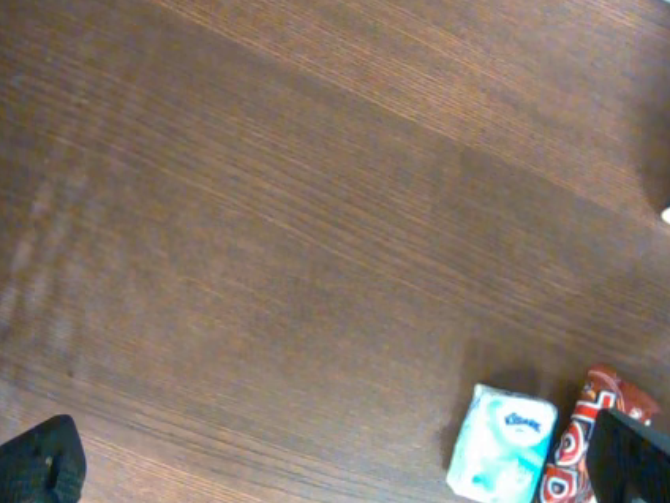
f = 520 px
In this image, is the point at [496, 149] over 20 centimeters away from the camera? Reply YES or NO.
YES
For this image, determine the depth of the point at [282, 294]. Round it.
35 centimeters
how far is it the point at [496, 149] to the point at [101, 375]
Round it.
31 centimeters
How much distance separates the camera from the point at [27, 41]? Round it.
34 centimeters
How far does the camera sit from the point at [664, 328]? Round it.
37 centimeters
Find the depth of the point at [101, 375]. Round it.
34 centimeters
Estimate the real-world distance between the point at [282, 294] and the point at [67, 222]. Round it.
15 centimeters
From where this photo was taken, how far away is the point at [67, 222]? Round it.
34 centimeters
